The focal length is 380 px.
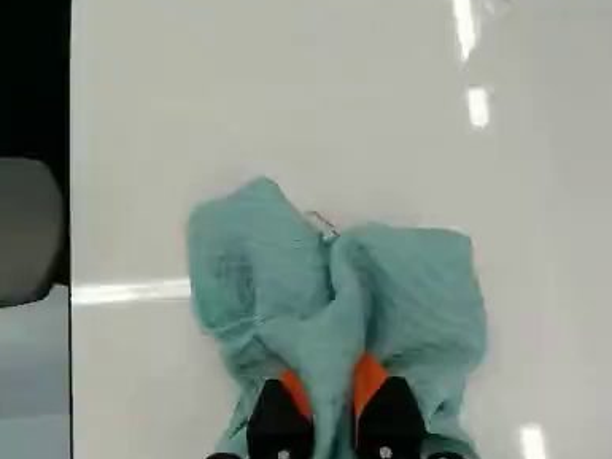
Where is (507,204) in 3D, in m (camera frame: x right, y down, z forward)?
(0.121, -0.015, 0.226)

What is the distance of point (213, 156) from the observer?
0.816 feet

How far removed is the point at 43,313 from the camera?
99.4cm

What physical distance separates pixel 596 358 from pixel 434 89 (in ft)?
0.614

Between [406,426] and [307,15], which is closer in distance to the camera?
[406,426]

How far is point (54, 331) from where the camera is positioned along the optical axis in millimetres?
981

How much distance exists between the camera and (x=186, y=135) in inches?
10.02

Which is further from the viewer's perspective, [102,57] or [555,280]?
[102,57]

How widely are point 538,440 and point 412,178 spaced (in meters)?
0.165

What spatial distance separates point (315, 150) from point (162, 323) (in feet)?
0.449

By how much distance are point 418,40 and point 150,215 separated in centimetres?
20.2

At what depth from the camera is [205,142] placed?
252 millimetres

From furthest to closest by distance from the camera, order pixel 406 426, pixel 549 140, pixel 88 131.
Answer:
pixel 88 131 > pixel 549 140 > pixel 406 426

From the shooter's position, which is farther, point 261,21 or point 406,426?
point 261,21

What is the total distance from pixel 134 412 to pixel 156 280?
75 mm

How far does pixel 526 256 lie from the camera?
21.5cm

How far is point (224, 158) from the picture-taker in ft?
0.813

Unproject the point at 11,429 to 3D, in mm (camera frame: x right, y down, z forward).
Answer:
(-742, 501, 915)

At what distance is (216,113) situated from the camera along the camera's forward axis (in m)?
0.258

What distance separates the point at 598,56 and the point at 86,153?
330mm

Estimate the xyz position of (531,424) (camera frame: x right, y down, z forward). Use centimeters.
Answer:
(12.3, 10.5, 18.3)

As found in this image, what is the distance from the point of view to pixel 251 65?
268 mm

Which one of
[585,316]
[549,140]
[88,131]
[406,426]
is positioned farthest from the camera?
[88,131]
